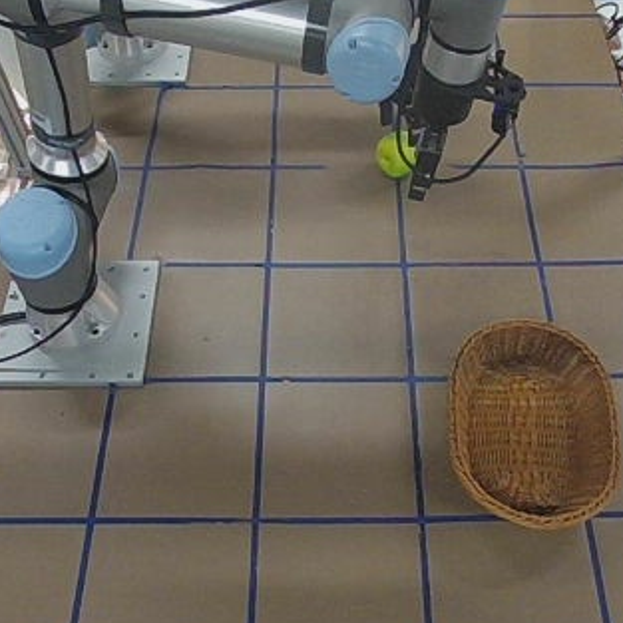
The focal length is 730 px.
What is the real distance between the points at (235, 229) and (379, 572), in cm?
68.7
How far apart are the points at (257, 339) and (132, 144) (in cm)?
54.7
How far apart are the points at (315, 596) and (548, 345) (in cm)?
53.2
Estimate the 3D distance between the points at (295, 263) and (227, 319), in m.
0.168
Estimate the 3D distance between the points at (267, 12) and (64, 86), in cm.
38.6
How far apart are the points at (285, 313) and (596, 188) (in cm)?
64.7
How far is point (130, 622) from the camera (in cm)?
99.3
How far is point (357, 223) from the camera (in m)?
1.349
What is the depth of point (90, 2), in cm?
70.1
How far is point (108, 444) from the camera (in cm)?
112.5
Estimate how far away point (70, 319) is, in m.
1.137
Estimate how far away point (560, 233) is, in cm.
133.4
